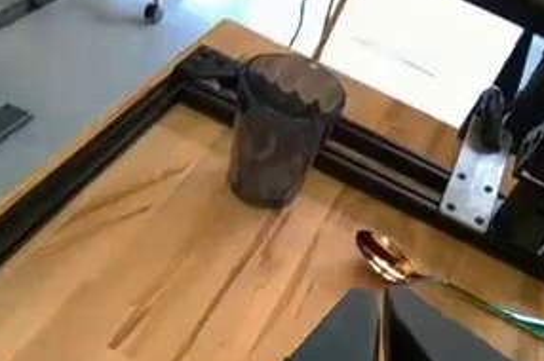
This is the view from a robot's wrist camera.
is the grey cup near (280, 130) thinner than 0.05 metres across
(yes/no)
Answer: No.
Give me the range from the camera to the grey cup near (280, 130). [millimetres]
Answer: Around 498 millimetres.
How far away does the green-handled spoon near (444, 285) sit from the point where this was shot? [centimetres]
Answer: Around 55.0 centimetres.
